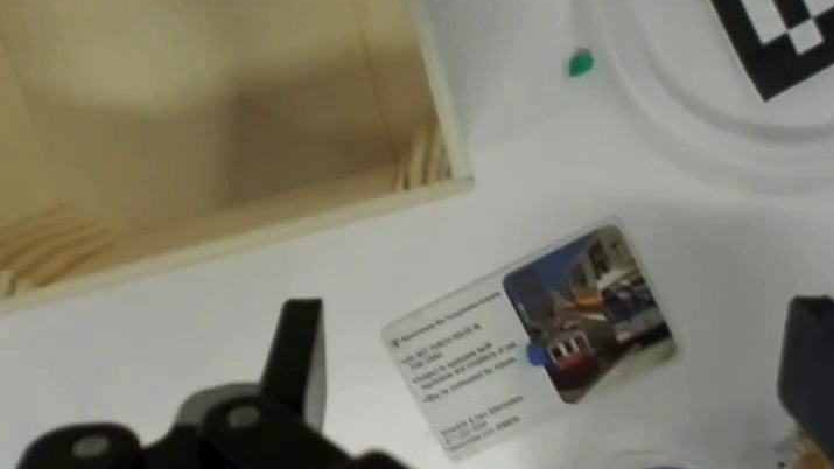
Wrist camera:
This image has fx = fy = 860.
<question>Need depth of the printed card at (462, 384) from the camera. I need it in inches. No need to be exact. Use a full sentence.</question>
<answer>Seen from the camera, the printed card at (462, 384) lies at a depth of 11in.</answer>
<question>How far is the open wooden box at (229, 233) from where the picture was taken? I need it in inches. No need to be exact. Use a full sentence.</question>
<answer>The open wooden box at (229, 233) sits 8in from the camera.</answer>
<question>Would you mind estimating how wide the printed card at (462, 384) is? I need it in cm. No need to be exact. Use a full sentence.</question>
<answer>The width of the printed card at (462, 384) is 5cm.</answer>
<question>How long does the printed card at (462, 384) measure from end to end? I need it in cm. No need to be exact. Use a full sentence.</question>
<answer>The longest side of the printed card at (462, 384) is approximately 8cm.</answer>
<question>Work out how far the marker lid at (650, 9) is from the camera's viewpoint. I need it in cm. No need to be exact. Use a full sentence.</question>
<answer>Relative to the camera, the marker lid at (650, 9) sits at a depth of 26cm.</answer>
